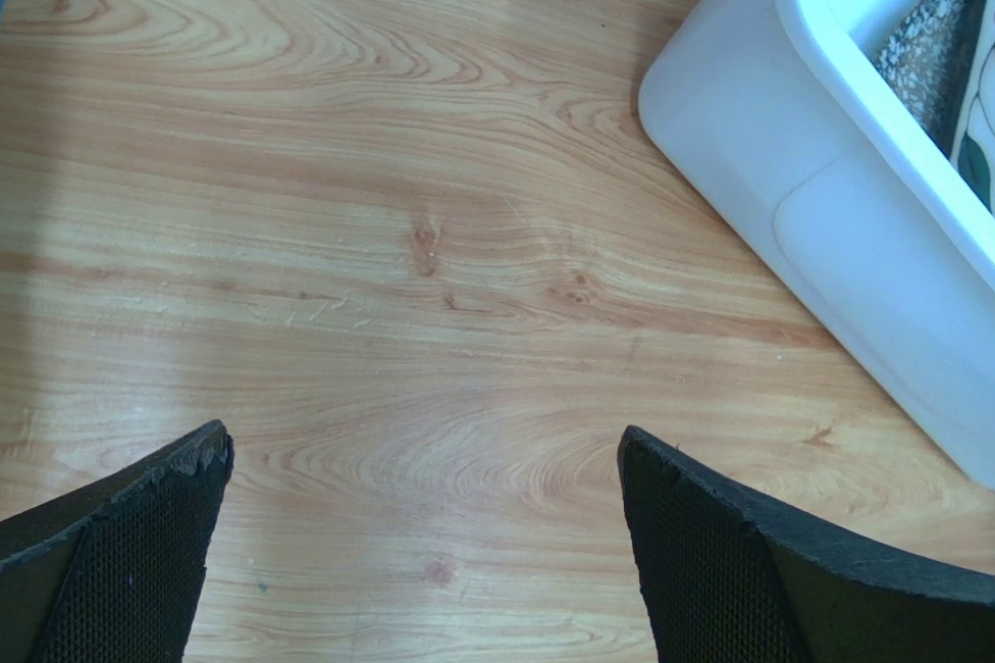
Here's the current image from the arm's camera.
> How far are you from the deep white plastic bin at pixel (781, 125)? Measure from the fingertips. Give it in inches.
Close to 9.9 inches.
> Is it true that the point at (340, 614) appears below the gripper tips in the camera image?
Yes.
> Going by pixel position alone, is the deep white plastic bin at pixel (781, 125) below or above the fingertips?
The deep white plastic bin at pixel (781, 125) appears above the fingertips in the picture.
